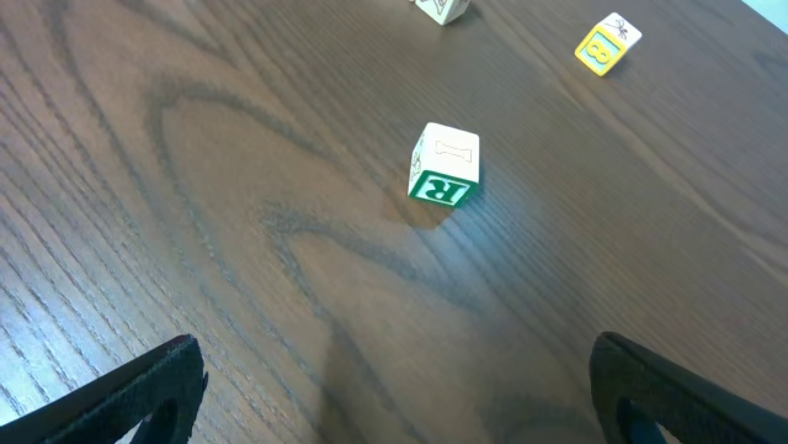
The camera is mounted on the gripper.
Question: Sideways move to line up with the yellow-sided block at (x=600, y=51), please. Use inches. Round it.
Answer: That's 6 inches right.

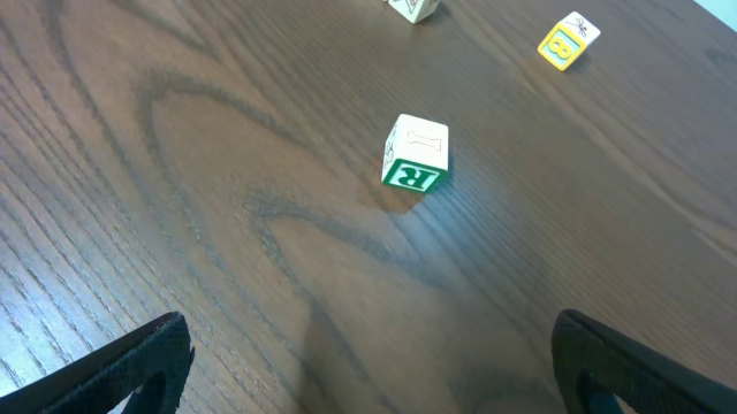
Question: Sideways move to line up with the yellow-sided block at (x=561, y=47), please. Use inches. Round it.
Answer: That's 6 inches right.

